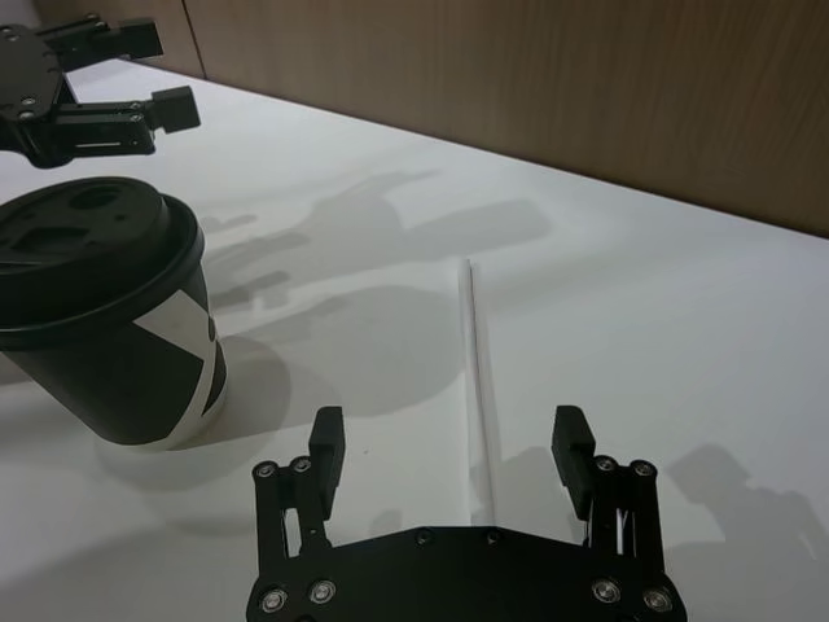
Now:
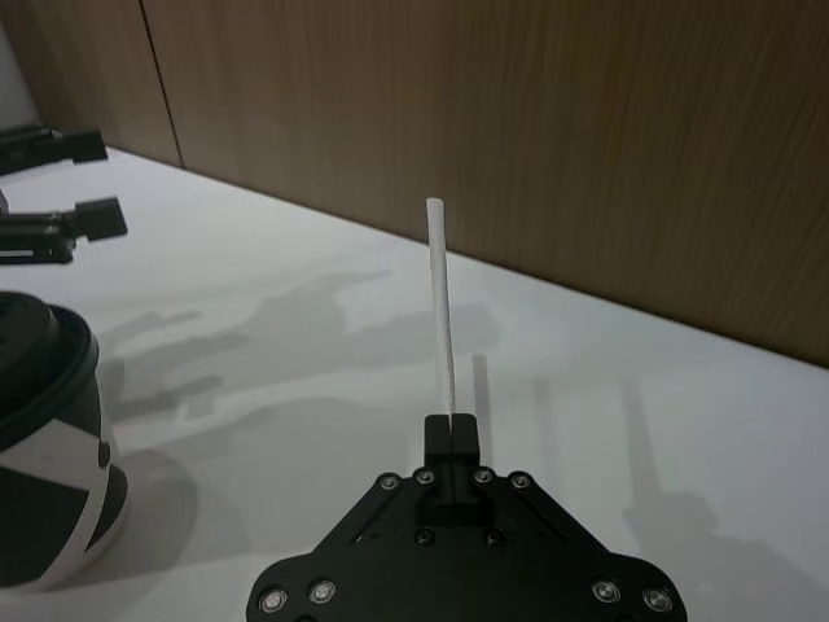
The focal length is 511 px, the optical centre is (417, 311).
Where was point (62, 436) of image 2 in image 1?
[185, 306]
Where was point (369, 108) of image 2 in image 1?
[407, 0]
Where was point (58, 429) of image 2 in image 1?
[182, 300]
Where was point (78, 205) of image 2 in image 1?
[155, 94]
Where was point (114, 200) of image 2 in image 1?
[188, 89]
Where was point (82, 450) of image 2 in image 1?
[199, 321]
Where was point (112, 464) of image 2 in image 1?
[217, 340]
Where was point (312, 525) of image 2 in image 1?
[396, 393]
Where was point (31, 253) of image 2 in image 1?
[118, 143]
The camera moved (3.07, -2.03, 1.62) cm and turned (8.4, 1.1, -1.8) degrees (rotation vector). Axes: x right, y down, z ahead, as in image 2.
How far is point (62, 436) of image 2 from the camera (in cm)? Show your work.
Same point in image 1: (185, 306)
Lens distortion: small
Corrected for the turn = (185, 306) rotated by (-8.4, -1.1, 1.8) degrees = (170, 374)
Disparity in x = 170 - 62 = 108 px
Pixels from centre = 170 - 417 = -247 px
Depth = (focal length × move right - pixels from centre × move ahead) / disparity = (511 × 3.07 - (-247) × 1.62) / 108 = (1568.77 - (-400.14)) / 108 = 1968.91 / 108 = 18.2 cm
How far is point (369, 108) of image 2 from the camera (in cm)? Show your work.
Same point in image 1: (407, 0)
Lens distortion: small
Corrected for the turn = (407, 0) rotated by (-8.4, -1.1, 1.8) degrees = (406, 94)
Disparity in x = 406 - 369 = 37 px
Pixels from centre = 406 - 417 = -11 px
Depth = (focal length × move right - pixels from centre × move ahead) / disparity = (511 × 3.07 - (-11) × 1.62) / 37 = (1568.77 - (-17.82)) / 37 = 1586.59 / 37 = 42.9 cm
